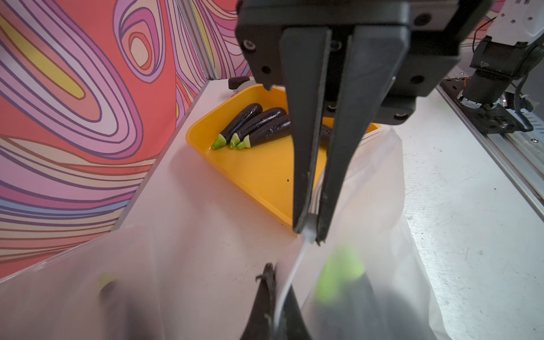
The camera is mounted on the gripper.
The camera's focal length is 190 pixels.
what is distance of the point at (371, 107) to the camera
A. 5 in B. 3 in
B.
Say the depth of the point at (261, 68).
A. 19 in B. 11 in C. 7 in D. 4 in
D.
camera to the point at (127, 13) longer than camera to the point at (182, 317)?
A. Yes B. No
A.
